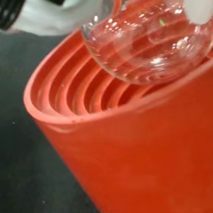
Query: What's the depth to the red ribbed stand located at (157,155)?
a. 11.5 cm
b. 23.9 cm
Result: a. 11.5 cm
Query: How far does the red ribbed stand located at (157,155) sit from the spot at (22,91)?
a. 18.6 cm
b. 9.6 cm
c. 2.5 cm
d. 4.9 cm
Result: a. 18.6 cm
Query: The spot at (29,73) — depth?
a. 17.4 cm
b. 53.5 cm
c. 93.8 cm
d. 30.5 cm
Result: d. 30.5 cm
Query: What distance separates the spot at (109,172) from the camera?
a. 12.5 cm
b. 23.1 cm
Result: a. 12.5 cm
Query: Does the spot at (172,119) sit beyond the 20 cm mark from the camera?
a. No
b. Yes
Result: a. No
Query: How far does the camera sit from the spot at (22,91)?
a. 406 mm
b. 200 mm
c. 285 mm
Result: c. 285 mm
